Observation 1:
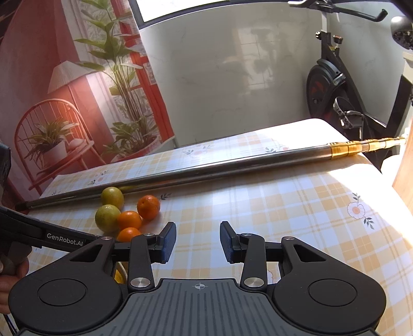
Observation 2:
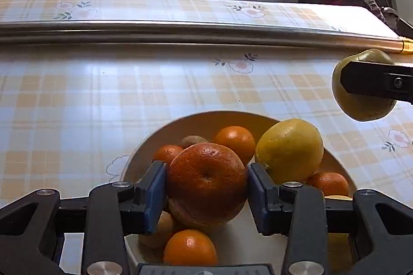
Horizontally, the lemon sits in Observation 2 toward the right.
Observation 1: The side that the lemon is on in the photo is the left.
